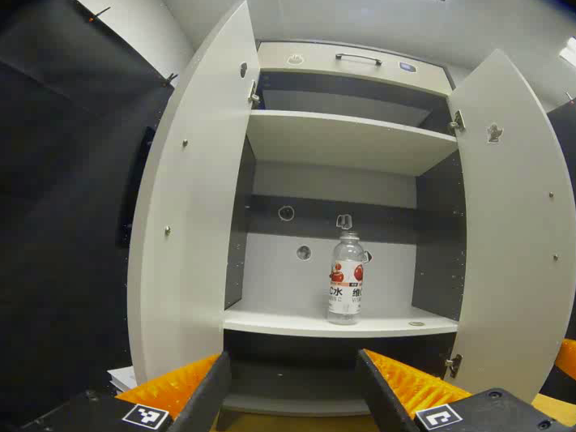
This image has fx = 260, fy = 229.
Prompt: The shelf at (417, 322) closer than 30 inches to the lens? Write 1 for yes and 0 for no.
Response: 1

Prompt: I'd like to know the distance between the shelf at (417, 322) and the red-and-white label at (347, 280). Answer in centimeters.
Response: roughly 19 centimeters

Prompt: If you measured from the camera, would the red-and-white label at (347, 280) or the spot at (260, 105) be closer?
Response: The red-and-white label at (347, 280) sits closer.

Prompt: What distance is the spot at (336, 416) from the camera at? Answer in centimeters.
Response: Around 36 centimeters.

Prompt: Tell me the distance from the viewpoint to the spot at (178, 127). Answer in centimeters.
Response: Looks like 20 centimeters.

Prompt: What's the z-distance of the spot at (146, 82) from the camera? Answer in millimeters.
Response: I'd estimate 870 millimeters.

